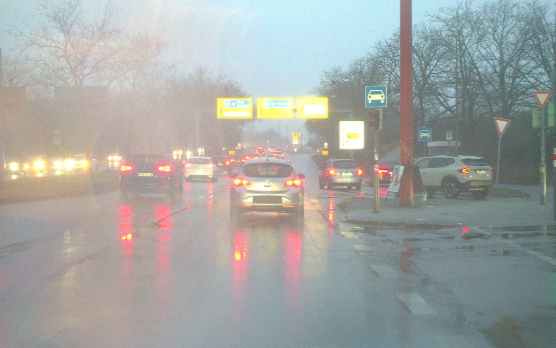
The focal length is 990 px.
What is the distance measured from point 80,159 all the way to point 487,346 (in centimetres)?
7114

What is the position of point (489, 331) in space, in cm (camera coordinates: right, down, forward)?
(187, 140, 870)

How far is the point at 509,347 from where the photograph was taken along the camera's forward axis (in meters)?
8.07

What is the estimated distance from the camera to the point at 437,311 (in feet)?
32.9

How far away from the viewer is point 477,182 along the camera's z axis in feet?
119

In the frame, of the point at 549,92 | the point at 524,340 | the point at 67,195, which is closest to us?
the point at 524,340

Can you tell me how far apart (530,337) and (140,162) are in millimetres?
25058

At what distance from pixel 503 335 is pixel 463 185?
92.7ft

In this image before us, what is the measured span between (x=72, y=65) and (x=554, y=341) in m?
53.7

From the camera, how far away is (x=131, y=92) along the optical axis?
72072 mm

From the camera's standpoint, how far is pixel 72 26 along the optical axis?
193 feet

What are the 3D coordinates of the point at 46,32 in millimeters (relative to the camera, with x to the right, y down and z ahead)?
(-13615, -8103, 58841)

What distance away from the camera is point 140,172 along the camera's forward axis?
32.3 m

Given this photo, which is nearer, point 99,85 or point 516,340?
point 516,340

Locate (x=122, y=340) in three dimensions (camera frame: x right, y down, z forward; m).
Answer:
(-1.26, 1.38, 8.14)

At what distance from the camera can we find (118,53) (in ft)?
194

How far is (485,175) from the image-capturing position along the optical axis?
36.0m

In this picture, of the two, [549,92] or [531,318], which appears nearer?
[531,318]

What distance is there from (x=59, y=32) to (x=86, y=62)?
2.29 metres

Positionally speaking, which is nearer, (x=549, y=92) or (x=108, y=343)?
(x=108, y=343)

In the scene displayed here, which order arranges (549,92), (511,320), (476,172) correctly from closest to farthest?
(511,320) → (549,92) → (476,172)

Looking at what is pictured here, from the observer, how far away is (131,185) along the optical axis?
1286 inches

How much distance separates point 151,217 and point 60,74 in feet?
85.7
